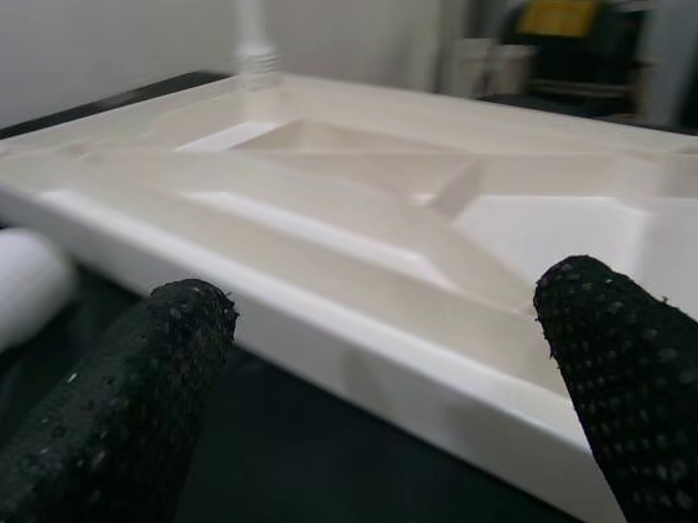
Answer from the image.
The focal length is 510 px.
If you measured straight from pixel (174,373) to pixel (158,446) with a ruler, what would you get? A rough figure will do.
approx. 1 centimetre
Pixel (106,306) — depth? A rough figure will do.
approx. 28 centimetres
Relative to the camera, is pixel (541,306) nearer than pixel (500,413)?
yes
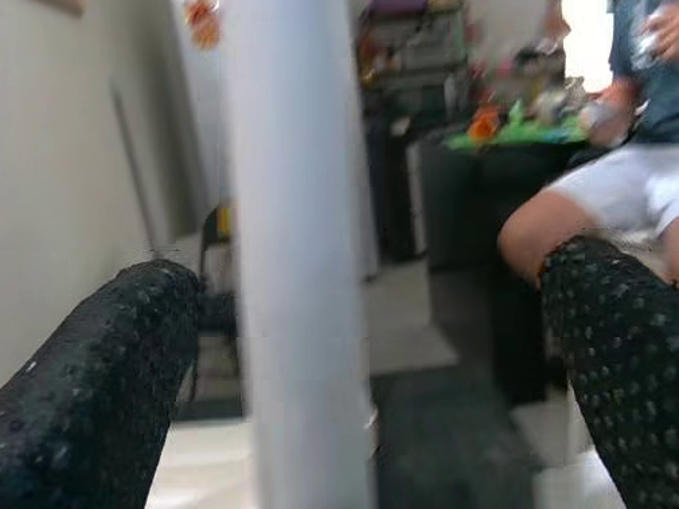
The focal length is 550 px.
If you measured straight from pixel (55,360) to pixel (674,445) with a ruler, what would you get? A rough figure will do.
approx. 7 centimetres
Pixel (674,445) — depth? A rough figure will do.
approx. 7 centimetres
Relative to the camera, is pixel (55,360) nearer than pixel (592,249)?
yes
